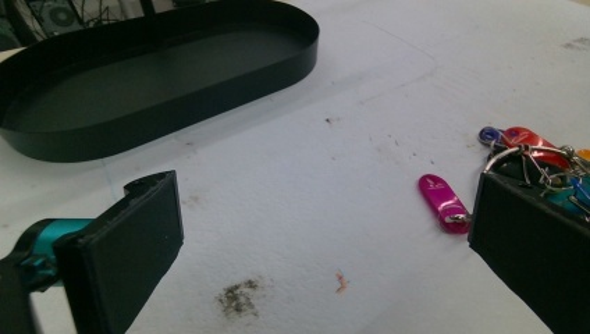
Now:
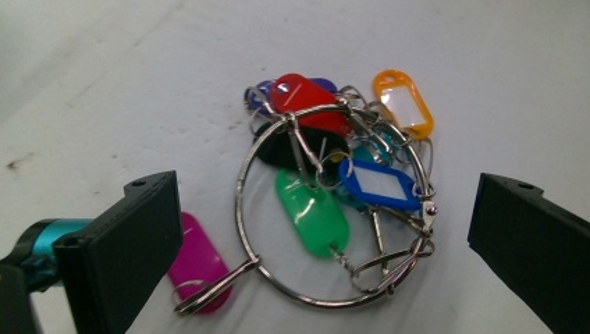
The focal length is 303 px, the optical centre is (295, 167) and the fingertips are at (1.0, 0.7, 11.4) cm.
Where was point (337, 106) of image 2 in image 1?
[560, 151]
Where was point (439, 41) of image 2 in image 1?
out of view
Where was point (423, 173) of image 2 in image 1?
out of view
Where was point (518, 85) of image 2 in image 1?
out of view
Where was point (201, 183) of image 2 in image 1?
[447, 167]
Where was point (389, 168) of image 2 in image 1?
out of view
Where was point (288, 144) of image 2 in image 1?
[520, 162]
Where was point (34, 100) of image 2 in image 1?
[339, 94]
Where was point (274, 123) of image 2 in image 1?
[511, 148]
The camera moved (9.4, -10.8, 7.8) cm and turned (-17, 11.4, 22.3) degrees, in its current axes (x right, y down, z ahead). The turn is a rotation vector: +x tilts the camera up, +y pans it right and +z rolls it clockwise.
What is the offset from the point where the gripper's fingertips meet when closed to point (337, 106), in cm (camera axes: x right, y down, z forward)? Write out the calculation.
Same point in image 1: (560, 151)
Lens distortion: small
Without the rotation = (560, 151) rotated by (17, -11.4, -22.3) degrees = (449, -20)
Shift in y = -20 - 106 = -126 px
Pixels from centre = -20 - 167 = -187 px
Depth = (focal length * move down - pixels from centre * move ahead) / shift = (303 * (-10.8) - (-187) * 7.8) / (-126) = (-3272.4 - (-1458.6)) / (-126) = -1813.8 / (-126) = 14.4 cm
Right of the camera = (x - centre x) * depth / focal length = (337 - 295) * 14.4 / 303 = 2.0 cm
Down from the camera = (y - centre y) * depth / focal length = (106 - 167) * 14.4 / 303 = -2.9 cm
From the fingertips = (right, down, depth) - fingertips = (2.0, -2.9, 14.4) - (1.0, 0.7, 11.4) = (1.0, -3.6, 3.0) cm
Would the fingertips close on that exact spot? no
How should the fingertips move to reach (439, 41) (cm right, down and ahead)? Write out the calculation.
Same point in image 1: out of view, so can't triangulate
Estimated depth ≈ 18.3 cm
Right of the camera = (x - centre x) * depth / focal length = (439 - 295) * 18.3 / 303 = 8.7 cm
Down from the camera = (y - centre y) * depth / focal length = (41 - 167) * 18.3 / 303 = -7.6 cm
From the fingertips = (right, down, depth) - fingertips = (8.7, -7.6, 18.3) - (1.0, 0.7, 11.4) = (7.7, -8.3, 6.9) cm
Would the fingertips close on that exact spot? no
